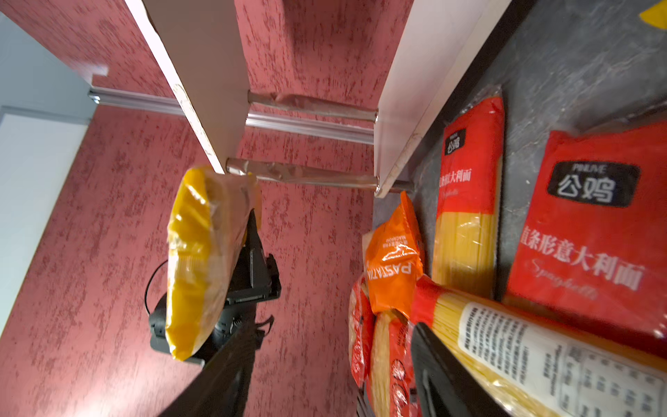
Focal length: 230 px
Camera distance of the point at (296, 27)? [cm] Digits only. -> 50.1
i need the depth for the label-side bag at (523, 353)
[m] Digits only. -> 0.135
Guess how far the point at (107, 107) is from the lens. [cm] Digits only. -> 77.7
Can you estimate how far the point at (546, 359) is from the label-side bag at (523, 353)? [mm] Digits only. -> 12
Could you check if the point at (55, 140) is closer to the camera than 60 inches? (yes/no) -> yes
